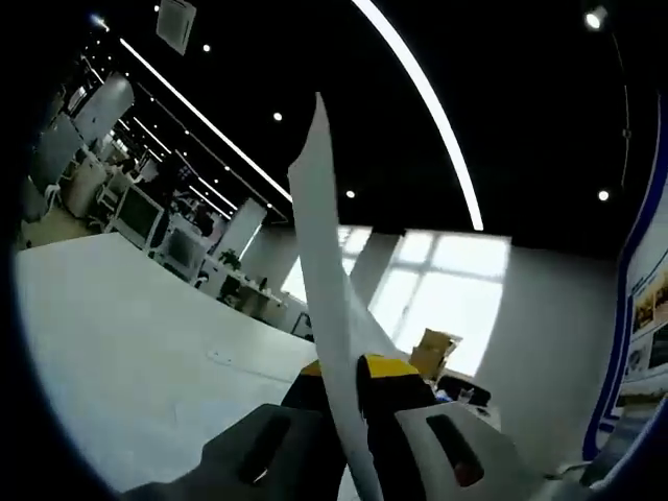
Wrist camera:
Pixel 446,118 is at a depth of 1.4 m.
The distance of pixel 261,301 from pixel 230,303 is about 0.7 m.
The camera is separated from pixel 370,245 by 3.7 m.
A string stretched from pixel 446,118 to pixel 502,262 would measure 1.8 m.
